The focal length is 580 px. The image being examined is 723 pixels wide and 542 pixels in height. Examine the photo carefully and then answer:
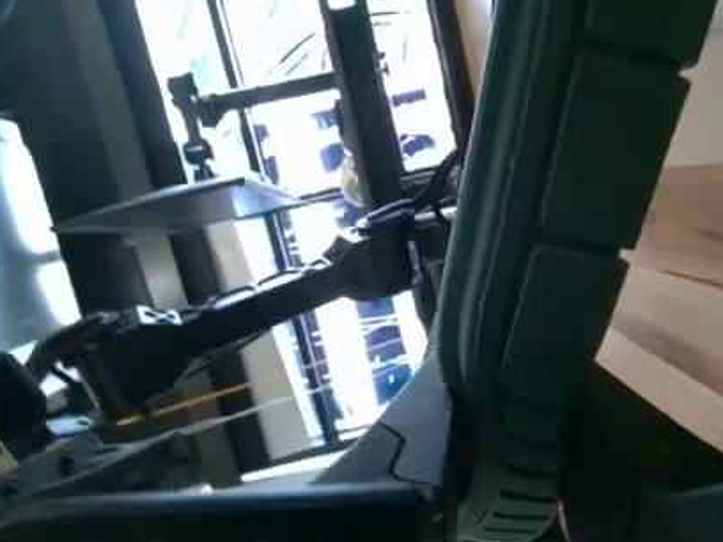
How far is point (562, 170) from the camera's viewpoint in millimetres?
74

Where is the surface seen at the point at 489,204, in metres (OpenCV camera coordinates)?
(0.018, -0.009, 0.080)

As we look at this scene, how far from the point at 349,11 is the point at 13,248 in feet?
8.140

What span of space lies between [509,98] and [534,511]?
2.61 inches

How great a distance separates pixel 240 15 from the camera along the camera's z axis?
309.9cm

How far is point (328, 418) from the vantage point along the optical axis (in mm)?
3367

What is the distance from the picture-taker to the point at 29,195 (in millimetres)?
2987

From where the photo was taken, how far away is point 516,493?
0.091 metres

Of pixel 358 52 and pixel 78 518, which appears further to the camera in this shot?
pixel 358 52

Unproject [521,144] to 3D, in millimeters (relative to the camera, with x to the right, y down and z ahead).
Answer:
(21, -17, 74)

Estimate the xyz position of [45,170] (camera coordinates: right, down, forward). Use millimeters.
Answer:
(-1493, -478, 3012)

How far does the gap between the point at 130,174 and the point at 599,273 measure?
10.449 feet

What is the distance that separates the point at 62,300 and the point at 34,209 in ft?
1.487

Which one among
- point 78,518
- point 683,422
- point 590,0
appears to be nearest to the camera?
point 78,518

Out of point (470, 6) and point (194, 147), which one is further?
point (194, 147)

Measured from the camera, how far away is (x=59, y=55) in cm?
297.0

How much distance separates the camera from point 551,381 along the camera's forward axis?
0.275 ft

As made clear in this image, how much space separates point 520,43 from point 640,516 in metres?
0.060

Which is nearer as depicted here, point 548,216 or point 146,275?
point 548,216

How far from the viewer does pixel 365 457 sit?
0.215ft

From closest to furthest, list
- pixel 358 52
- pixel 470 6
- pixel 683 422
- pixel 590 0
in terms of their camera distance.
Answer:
pixel 590 0
pixel 683 422
pixel 470 6
pixel 358 52

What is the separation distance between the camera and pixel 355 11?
925 mm

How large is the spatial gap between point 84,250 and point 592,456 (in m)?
3.250
